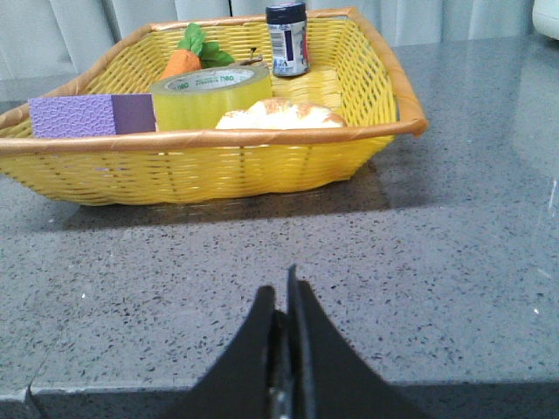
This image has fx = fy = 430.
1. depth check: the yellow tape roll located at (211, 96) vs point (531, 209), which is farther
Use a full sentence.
Of the pair the yellow tape roll located at (211, 96) and point (531, 209), the one farther out is the yellow tape roll located at (211, 96).
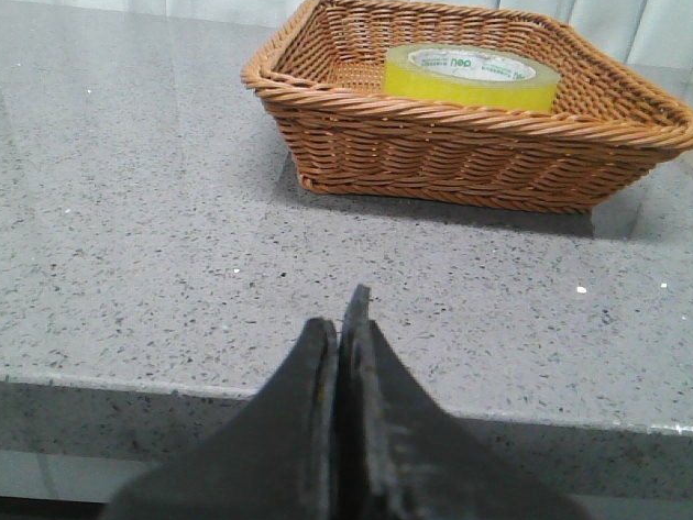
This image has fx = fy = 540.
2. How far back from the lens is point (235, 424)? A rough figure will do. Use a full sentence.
Along the camera's viewing axis, point (235, 424) is 7 cm out.
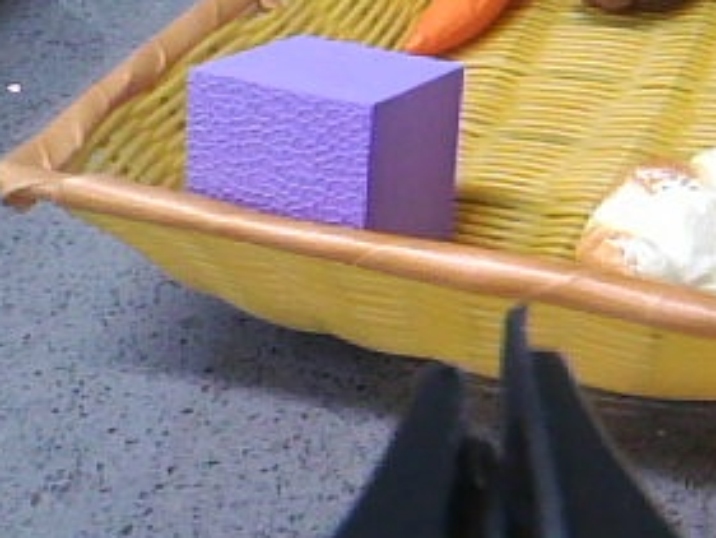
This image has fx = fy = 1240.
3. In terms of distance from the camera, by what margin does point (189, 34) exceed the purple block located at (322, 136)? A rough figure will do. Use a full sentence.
From the camera, point (189, 34) is more distant than the purple block located at (322, 136) by 8 cm.
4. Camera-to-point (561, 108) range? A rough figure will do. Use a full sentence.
Measured from the camera, point (561, 108) is 46 cm away.
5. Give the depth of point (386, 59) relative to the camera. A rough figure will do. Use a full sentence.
The estimated depth of point (386, 59) from the camera is 37 cm.
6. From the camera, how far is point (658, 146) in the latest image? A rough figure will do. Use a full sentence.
The depth at point (658, 146) in the latest image is 44 cm.
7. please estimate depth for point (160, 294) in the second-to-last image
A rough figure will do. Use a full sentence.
From where the picture was taken, point (160, 294) in the second-to-last image is about 23 cm away.
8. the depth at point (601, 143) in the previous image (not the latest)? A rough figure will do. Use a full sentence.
Point (601, 143) in the previous image (not the latest) lies at roughly 26 cm from the camera.
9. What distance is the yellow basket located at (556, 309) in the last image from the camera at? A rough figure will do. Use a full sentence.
From the lens, the yellow basket located at (556, 309) in the last image is about 30 cm away.
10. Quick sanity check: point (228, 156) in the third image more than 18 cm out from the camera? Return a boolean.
True
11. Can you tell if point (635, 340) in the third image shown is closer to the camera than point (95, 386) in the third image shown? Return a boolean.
True
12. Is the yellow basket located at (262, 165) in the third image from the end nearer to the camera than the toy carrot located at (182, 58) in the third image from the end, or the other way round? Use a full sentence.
Comparing the toy carrot located at (182, 58) in the third image from the end and the yellow basket located at (262, 165) in the third image from the end, the smaller distance from the camera belongs to the yellow basket.
